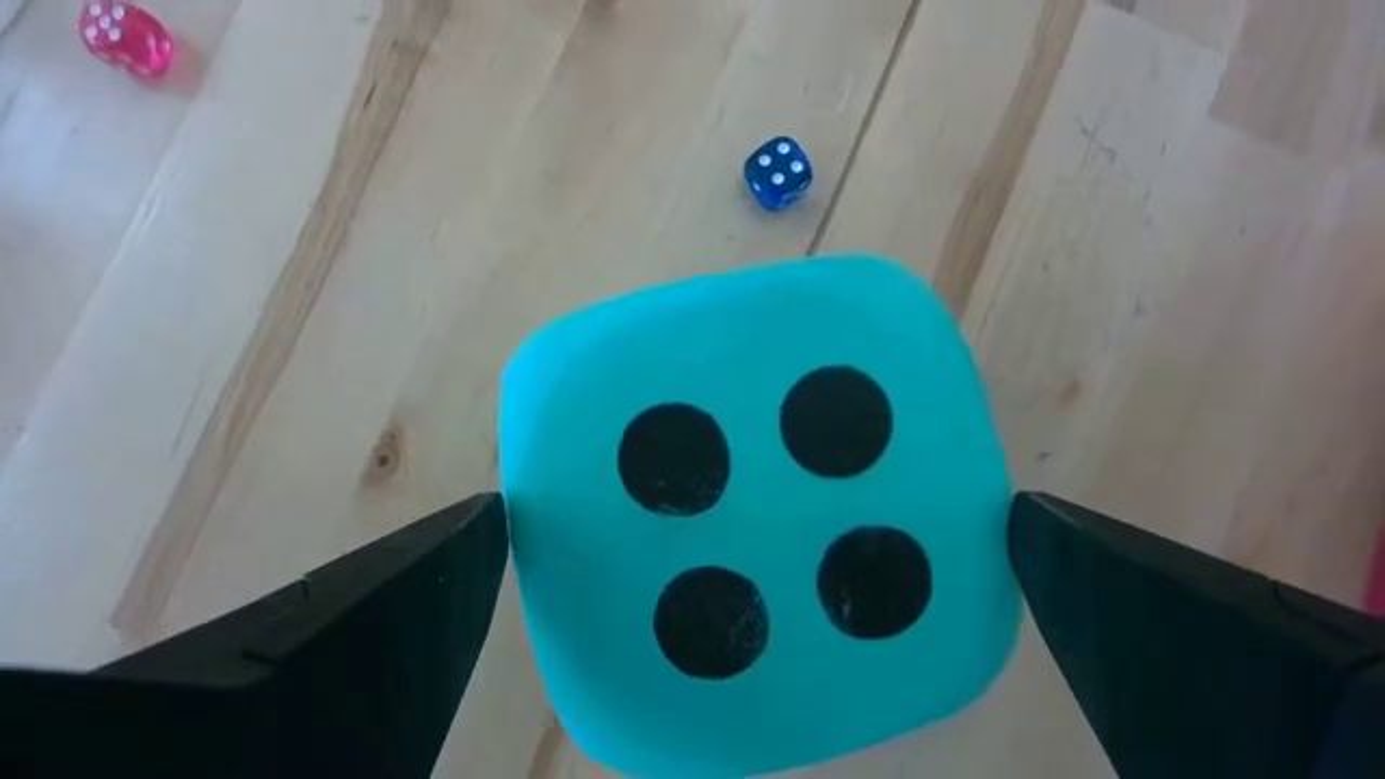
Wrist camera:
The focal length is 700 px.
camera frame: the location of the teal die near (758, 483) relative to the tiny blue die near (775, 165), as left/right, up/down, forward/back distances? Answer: Left by 1.0 cm / down by 7.3 cm / back by 6.8 cm.
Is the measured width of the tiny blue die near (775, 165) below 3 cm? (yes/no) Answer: Yes.
